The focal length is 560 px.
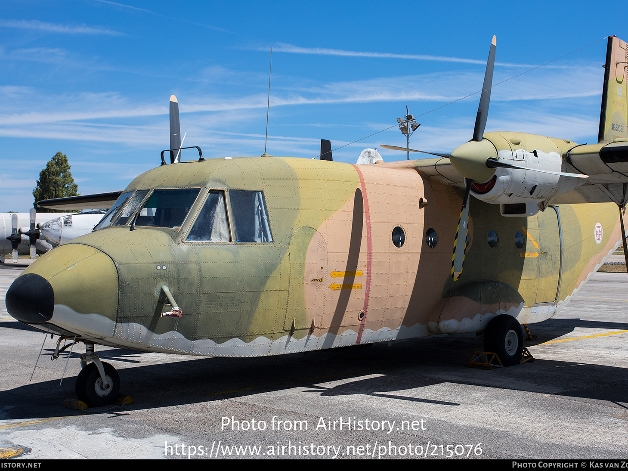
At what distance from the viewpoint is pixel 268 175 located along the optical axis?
26.3ft

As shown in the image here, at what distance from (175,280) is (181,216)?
3.01 ft

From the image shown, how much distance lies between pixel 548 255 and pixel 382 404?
5862mm

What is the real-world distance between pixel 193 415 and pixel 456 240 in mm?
4890

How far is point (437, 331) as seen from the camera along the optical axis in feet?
31.6

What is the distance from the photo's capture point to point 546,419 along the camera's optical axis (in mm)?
6607

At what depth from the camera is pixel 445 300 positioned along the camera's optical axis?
9.76 metres

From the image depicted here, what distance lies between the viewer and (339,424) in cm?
636

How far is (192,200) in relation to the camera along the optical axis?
7.39m

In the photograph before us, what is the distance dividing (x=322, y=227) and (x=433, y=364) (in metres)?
3.87

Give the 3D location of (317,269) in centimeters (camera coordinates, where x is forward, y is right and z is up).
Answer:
(803, 4, -49)

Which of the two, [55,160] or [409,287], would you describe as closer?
[409,287]

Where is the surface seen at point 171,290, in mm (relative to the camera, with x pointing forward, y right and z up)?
(6823, -1730, -669)

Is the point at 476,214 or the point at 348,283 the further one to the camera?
the point at 476,214

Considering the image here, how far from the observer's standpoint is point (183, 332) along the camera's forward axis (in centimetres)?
695

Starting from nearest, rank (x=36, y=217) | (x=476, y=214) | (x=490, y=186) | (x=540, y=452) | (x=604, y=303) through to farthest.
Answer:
(x=540, y=452) < (x=490, y=186) < (x=476, y=214) < (x=604, y=303) < (x=36, y=217)

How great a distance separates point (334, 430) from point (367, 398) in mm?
1633

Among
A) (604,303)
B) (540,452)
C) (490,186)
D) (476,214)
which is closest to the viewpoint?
(540,452)

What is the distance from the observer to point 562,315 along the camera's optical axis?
17.8m

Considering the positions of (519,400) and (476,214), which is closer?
(519,400)

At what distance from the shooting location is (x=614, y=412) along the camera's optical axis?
272 inches

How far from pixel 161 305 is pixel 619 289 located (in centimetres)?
2567

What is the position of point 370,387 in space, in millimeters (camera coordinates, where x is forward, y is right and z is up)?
(8346, 846, -2282)
